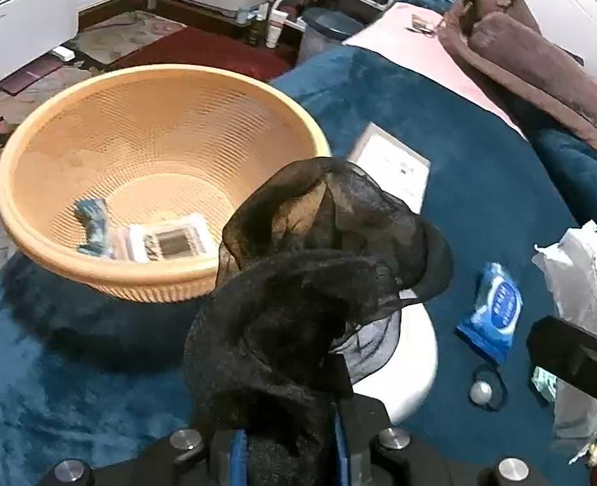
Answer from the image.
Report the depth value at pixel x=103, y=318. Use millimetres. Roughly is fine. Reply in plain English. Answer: The distance from the camera to pixel x=103, y=318 comes out to 275 mm.
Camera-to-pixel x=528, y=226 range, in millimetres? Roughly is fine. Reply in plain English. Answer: The distance between the lens and pixel x=528, y=226 is 587 mm.
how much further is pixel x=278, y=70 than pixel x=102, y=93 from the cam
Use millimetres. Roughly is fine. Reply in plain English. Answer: Subtracting the depth of pixel x=102, y=93 from that of pixel x=278, y=70 gives 1197 mm.
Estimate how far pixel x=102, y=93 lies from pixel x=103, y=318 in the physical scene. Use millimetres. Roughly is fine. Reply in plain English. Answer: distance from pixel x=103, y=318 to pixel x=102, y=93 is roughly 220 mm
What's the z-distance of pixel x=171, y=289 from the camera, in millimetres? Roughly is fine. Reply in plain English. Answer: Pixel x=171, y=289 is at a depth of 212 mm.
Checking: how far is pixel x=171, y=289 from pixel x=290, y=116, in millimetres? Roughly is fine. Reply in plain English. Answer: The vector from pixel x=171, y=289 to pixel x=290, y=116 has a length of 208 mm.
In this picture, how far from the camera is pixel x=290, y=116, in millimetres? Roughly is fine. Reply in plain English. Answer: From the viewpoint of this photo, pixel x=290, y=116 is 350 mm away.
